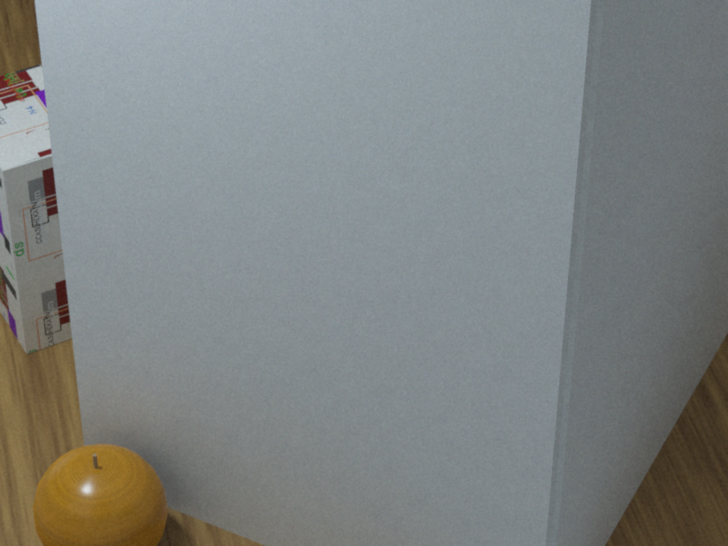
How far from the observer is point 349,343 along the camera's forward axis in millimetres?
1239

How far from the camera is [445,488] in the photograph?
4.182 feet

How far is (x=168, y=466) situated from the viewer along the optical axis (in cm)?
138.4

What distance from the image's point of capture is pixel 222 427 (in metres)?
1.336

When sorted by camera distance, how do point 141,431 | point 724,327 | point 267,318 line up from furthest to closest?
1. point 724,327
2. point 141,431
3. point 267,318

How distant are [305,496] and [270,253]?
0.182 metres

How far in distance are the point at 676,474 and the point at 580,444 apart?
7.89 inches

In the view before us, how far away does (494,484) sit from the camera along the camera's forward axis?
4.112ft

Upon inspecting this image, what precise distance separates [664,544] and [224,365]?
29.9 centimetres

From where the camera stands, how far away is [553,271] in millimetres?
1135

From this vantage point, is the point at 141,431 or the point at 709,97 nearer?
the point at 709,97

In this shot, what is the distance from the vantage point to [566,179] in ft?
3.591

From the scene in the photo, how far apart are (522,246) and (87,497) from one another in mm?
336

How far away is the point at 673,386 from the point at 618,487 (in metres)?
0.090

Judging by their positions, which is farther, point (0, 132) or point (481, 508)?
point (0, 132)

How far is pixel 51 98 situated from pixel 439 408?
0.882 feet

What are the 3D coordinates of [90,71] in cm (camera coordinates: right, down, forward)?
(-14.4, -10.6, 120.5)

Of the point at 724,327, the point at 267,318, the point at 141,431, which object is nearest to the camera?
the point at 267,318

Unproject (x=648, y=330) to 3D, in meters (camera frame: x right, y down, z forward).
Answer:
(0.164, 0.033, 1.315)

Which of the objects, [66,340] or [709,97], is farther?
[66,340]

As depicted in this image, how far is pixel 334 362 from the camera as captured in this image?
1.255 metres

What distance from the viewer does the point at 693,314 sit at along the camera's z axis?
1413 millimetres

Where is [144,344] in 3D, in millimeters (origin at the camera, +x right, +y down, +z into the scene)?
(-127, 42, 1323)
